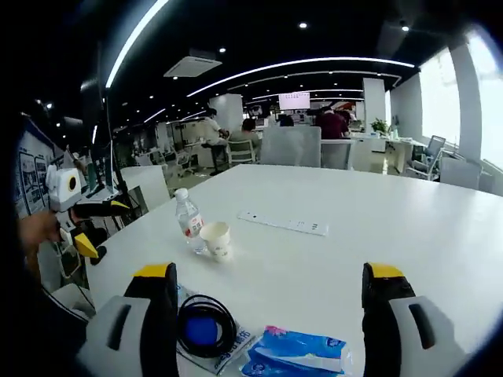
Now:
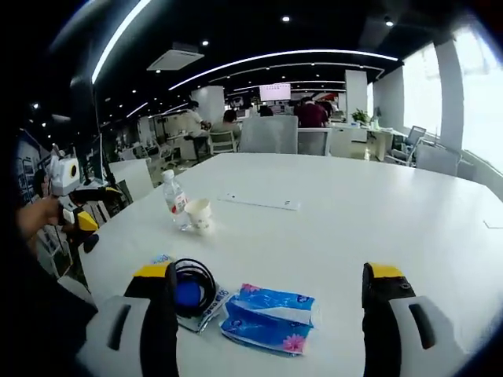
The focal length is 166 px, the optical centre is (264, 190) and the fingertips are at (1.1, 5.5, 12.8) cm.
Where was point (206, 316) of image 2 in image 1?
[225, 360]
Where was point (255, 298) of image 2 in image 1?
[281, 344]
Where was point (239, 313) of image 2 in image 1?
[262, 358]
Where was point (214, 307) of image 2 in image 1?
[233, 350]
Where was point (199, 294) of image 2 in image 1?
[215, 331]
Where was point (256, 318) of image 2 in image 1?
[282, 365]
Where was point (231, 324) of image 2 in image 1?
[253, 368]
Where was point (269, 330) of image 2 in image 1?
[294, 375]
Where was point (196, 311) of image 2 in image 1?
[213, 351]
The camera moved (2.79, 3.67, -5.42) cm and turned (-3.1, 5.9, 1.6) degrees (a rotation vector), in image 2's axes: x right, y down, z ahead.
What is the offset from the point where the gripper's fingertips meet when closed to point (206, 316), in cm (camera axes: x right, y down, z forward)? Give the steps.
In image 1: (225, 360)
Lens distortion: too large to triangulate
Depth by eye ≈ 20.9 cm
Right of the camera ≈ -10.0 cm
Down from the camera ≈ 21.5 cm
Offset = (right, down, depth) − fingertips = (-10.0, 21.5, 20.9) − (1.1, 5.5, 12.8) = (-11.1, 16.0, 8.1) cm
Between the fingers? no
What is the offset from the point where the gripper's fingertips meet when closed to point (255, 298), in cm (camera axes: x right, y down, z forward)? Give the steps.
In image 1: (281, 344)
Lens distortion: too large to triangulate
Depth by eye ≈ 23.2 cm
Right of the camera ≈ -1.5 cm
Down from the camera ≈ 17.8 cm
Offset = (right, down, depth) − fingertips = (-1.5, 17.8, 23.2) − (1.1, 5.5, 12.8) = (-2.6, 12.3, 10.4) cm
Between the fingers? no
